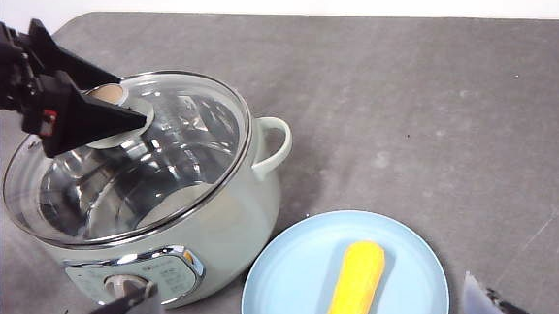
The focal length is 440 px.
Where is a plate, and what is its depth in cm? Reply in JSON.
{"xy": [294, 274], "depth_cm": 46.5}
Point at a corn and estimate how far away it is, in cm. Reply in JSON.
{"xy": [363, 260], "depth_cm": 42.4}
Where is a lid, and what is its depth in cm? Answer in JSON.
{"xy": [115, 188], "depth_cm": 51.0}
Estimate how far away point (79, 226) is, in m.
0.456
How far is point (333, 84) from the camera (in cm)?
66.4
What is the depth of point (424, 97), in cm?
61.3
